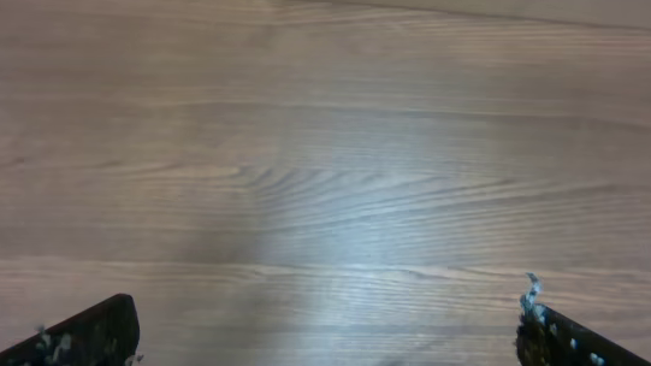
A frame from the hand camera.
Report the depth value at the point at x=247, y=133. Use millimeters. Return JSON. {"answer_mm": 519}
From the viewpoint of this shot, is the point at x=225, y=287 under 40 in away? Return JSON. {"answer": true}
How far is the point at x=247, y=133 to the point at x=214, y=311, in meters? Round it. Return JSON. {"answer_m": 0.23}
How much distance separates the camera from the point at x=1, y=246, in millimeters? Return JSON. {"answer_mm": 465}
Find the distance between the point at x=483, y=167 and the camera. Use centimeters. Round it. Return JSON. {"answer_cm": 54}
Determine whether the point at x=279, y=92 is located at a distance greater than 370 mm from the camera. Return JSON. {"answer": true}
